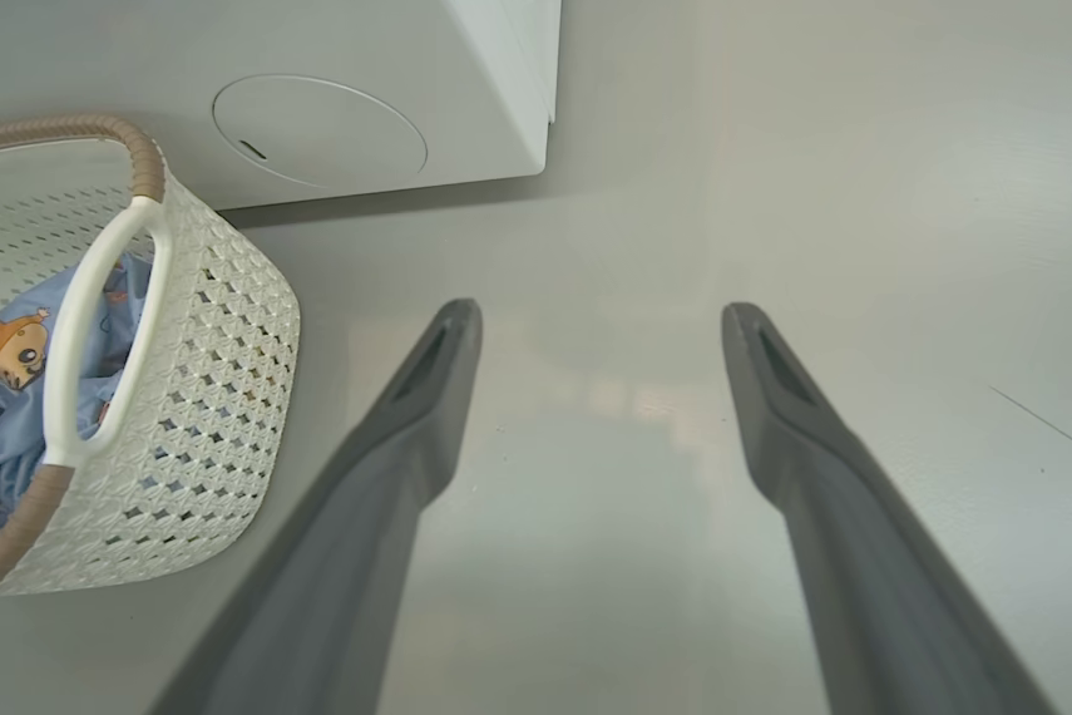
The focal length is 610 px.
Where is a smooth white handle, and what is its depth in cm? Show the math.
Position in the image: (139, 217)
Opposite edges: (61, 463), (146, 198)
Apparent size = √((146 - 61)² + (463 - 198)²) = 278 px
Actual size ≈ 11.4 cm
Depth = focal length · actual size / apparent size = 610 · 11.4 / 278 = 25.0 cm
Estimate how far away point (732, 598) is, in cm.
29.6
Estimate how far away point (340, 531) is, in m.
0.07
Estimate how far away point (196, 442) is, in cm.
30.1
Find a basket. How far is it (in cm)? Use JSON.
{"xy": [28, 198], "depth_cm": 37.0}
